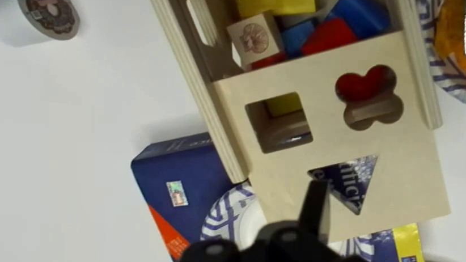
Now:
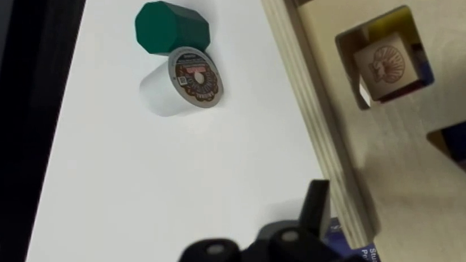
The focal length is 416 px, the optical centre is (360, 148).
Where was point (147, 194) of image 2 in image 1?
[7, 121]
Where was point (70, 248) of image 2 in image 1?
out of view
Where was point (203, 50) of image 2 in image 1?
out of view
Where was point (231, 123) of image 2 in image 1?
[93, 52]
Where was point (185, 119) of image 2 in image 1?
[39, 50]
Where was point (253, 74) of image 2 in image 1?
[110, 6]
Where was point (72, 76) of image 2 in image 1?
out of view
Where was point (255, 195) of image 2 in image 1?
[127, 118]
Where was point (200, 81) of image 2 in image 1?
[54, 14]
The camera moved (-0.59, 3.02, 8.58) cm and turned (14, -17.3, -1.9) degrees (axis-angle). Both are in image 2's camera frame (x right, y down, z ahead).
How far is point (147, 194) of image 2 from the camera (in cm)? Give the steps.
Same point in image 1: (7, 121)
Lens distortion: small
Corrected for the turn = (7, 121) rotated by (-14, 17.3, 1.9) degrees = (181, 212)
Disparity in x = 181 - 147 = 34 px
Pixels from centre = 181 - 360 = -179 px
Depth = (focal length · move right - pixels from centre · move ahead) / disparity = (416 · (-0.59) - (-179) · 8.58) / 34 = (-245.44 - (-1535.82)) / 34 = 1290.38 / 34 = 38.0 cm
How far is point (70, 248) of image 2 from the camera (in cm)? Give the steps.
Same point in image 1: out of view, so can't triangulate
Depth by eye ≈ 42.7 cm
